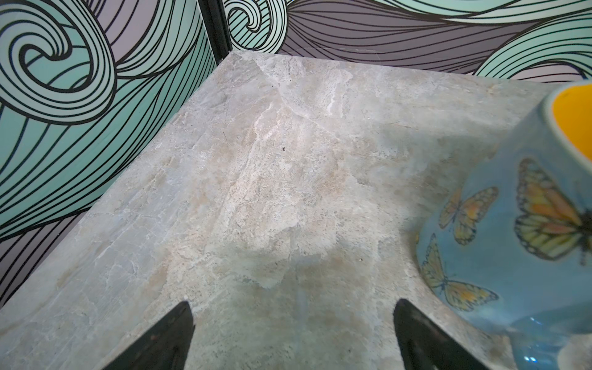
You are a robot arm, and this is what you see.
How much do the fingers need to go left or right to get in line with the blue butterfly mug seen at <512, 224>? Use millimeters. right: 95mm
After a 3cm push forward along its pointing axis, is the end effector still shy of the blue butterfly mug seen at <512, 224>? no
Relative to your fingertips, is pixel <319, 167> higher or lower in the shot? higher
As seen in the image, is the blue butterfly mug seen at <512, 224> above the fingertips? yes
